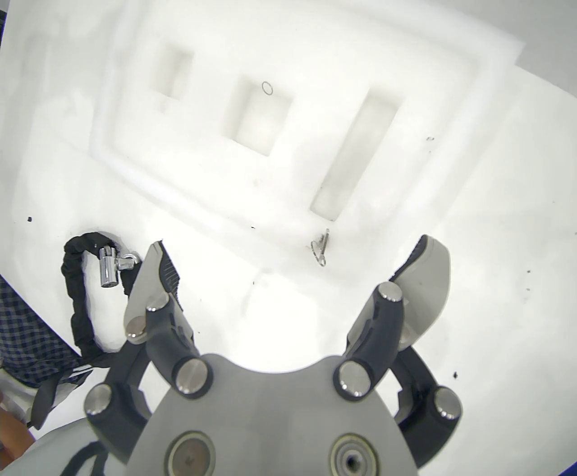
Prompt: Give the 3D distance separating the surface at (57, 113) and the surface at (284, 259). Tell me briefly.
Response: I'd say 37.7 cm.

Prompt: Depth to the surface at (57, 113), please. Tell me briefly.
Response: 27.7 cm from the camera.

Prompt: camera to the surface at (465, 29) distance pls
Tell me briefly.
Response: Looks like 11.7 cm.

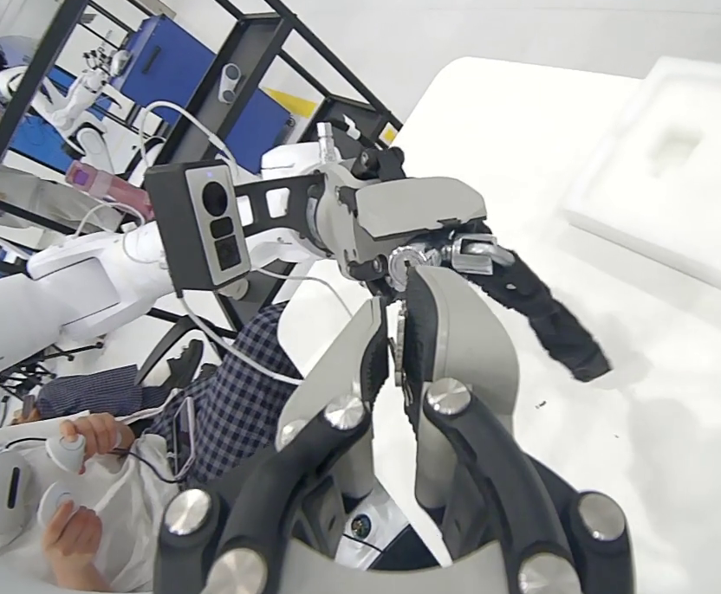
Prompt: Give the 3D distance separating the surface at (159, 588) and the surface at (264, 50). Tell me briefly.
Response: I'd say 108.2 cm.

Prompt: Depth to the surface at (104, 185), please. Tell me briefly.
Response: 110.8 cm from the camera.

Prompt: camera to the surface at (185, 37) distance pls
Tell me briefly.
Response: Looks like 175.8 cm.

